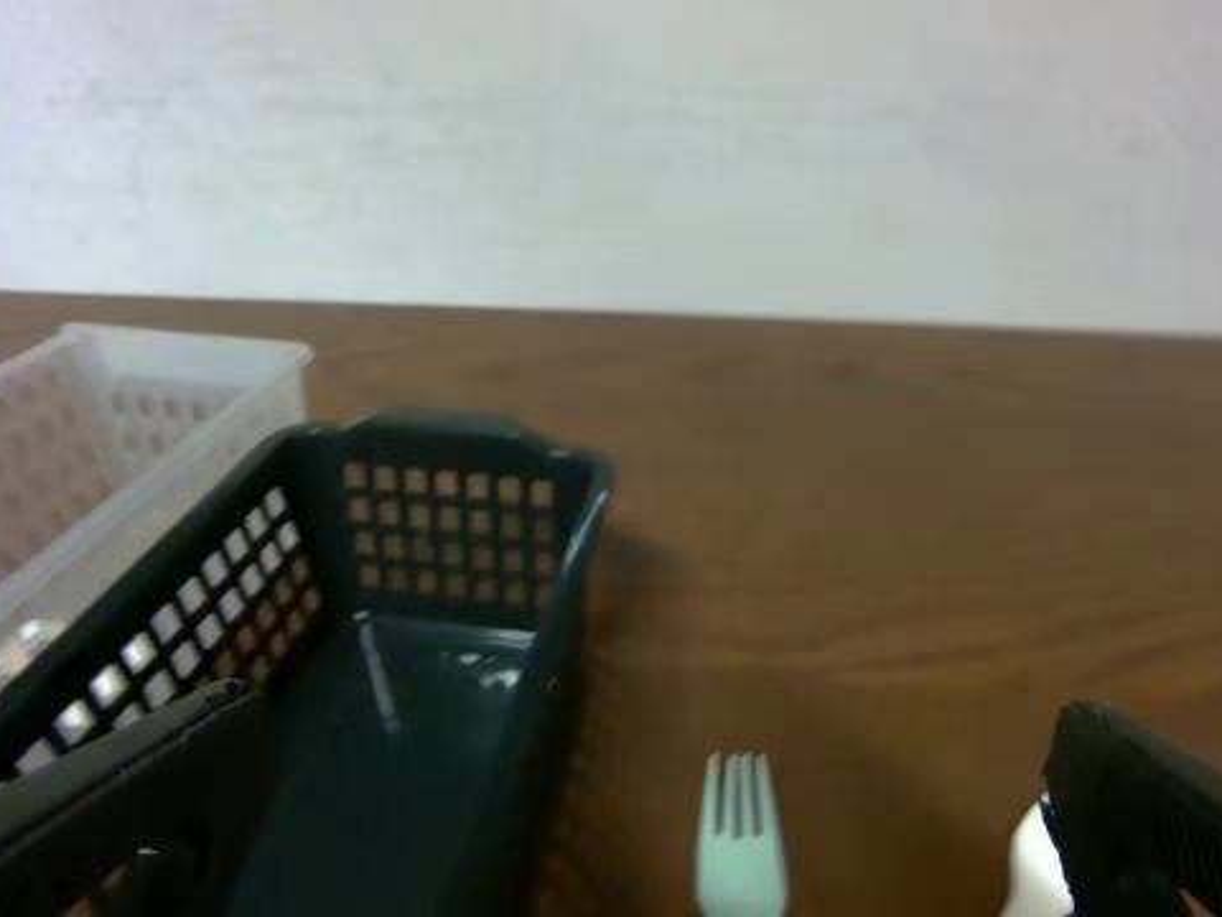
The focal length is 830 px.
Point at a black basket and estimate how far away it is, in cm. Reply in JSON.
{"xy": [365, 576], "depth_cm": 33.3}
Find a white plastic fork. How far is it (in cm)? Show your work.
Position in the image: (739, 841)
Opposite edges: (698, 835), (782, 835)
Size in the image = 782 − 698 = 84 px
True size ≈ 2.6 cm
Depth = focal length × true size / size in the image = 830 × 2.6 / 84 = 25.7 cm
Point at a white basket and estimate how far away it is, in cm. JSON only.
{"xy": [19, 485], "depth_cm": 34.2}
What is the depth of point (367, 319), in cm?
59.6
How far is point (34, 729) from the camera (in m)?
0.198
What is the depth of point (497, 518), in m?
0.306
